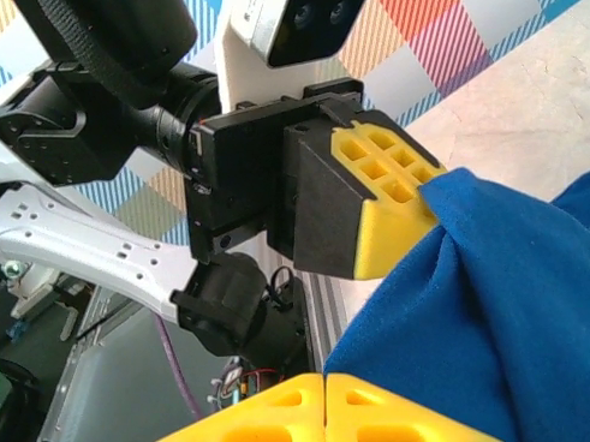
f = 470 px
what is distance of point 381,49 to the camera
(Unit: millimetres)
652 millimetres

what is distance of point 544,63 to the camera
(Unit: millimetres)
541 millimetres

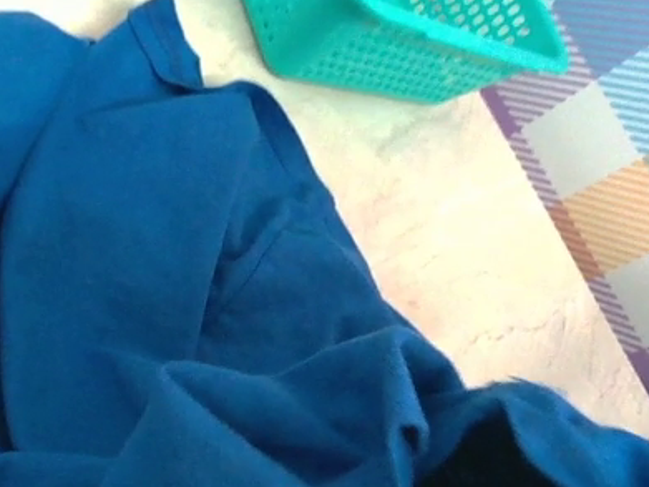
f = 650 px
what is distance of point 45,173 to the camera
(Unit: millimetres)
265 millimetres

what is distance of point 380,50 to the camera
(Unit: millimetres)
432 millimetres

